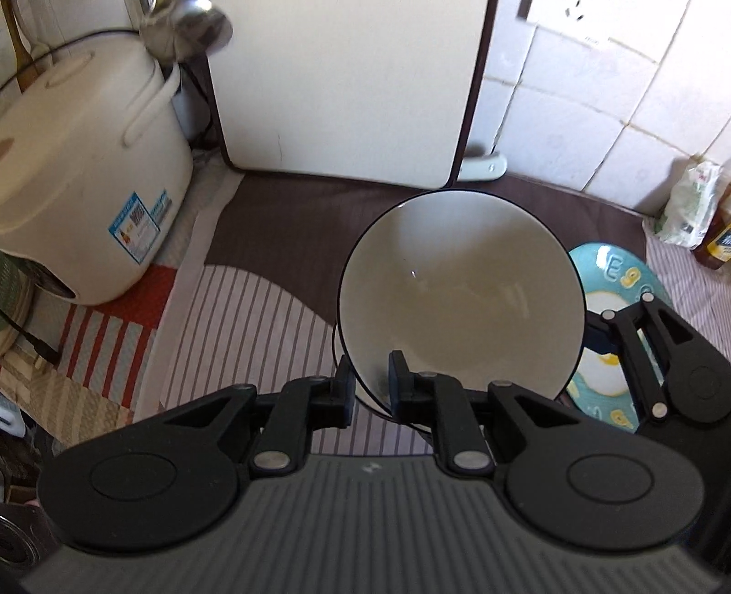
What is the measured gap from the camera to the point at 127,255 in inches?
10.68

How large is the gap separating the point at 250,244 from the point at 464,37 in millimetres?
288

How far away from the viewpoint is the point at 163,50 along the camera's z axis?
22.4cm

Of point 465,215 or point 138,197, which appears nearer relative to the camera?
point 465,215

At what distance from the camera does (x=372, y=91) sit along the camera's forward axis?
0.285 meters

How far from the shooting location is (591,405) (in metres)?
0.243

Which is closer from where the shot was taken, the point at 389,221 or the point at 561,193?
the point at 389,221

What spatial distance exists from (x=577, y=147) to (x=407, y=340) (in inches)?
14.05

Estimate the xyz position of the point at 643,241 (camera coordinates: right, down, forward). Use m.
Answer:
(0.391, -0.058, 0.366)

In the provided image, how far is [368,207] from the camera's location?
0.363 m

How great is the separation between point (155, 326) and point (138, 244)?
8.5 cm

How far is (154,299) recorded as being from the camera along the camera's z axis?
31.3cm

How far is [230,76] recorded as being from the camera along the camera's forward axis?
28.2 cm

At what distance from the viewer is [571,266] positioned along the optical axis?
0.477ft

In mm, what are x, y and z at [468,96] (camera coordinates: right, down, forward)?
(92, -170, 272)

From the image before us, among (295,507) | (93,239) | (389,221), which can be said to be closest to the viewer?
(295,507)

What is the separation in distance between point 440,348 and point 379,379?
0.144 feet

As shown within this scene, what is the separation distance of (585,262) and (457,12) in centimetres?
26.7

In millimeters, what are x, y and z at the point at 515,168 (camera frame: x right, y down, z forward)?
(191, -147, 399)

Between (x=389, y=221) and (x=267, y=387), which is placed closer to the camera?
(x=389, y=221)

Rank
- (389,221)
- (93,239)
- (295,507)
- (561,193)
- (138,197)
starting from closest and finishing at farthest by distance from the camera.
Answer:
(295,507) → (389,221) → (93,239) → (138,197) → (561,193)

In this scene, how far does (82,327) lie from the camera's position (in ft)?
0.961

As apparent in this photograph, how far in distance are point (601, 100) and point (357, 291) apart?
0.358m
